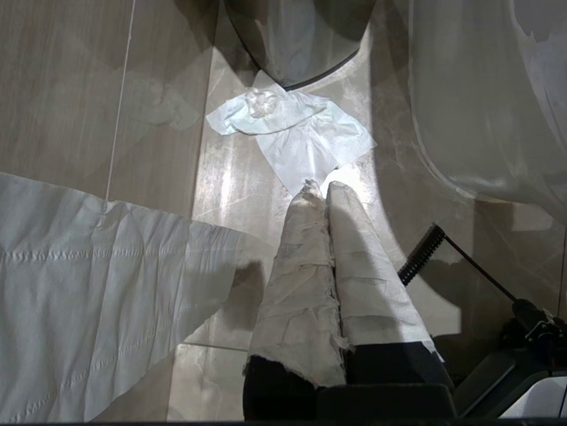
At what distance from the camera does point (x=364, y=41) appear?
~672 millimeters

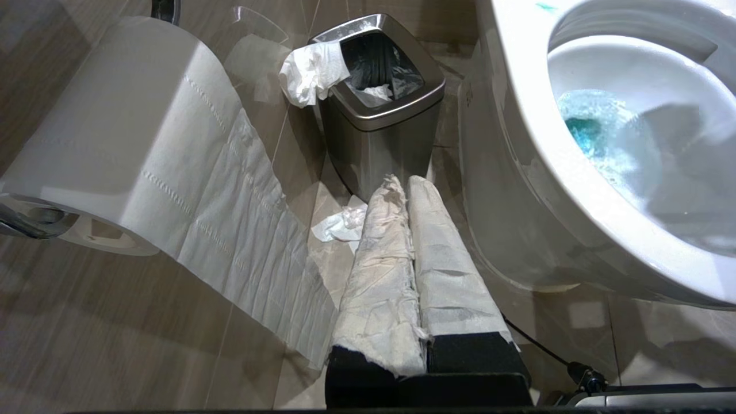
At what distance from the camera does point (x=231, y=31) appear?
~425 millimeters

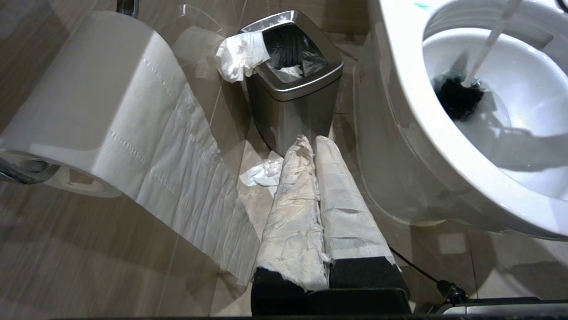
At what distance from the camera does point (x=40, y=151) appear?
~139 millimeters

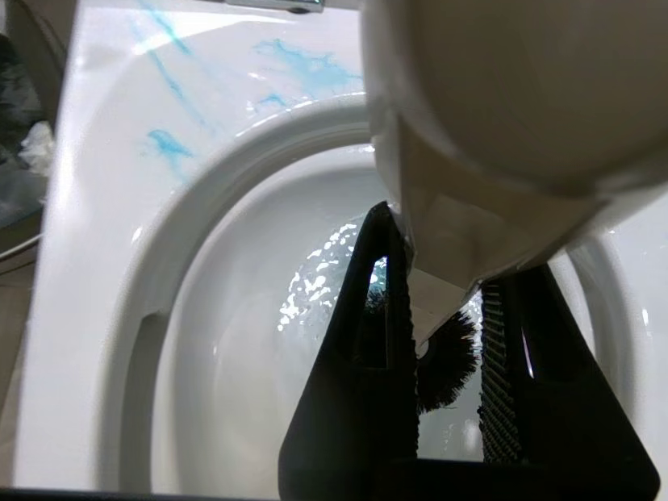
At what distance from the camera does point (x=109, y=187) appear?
~305 millimeters

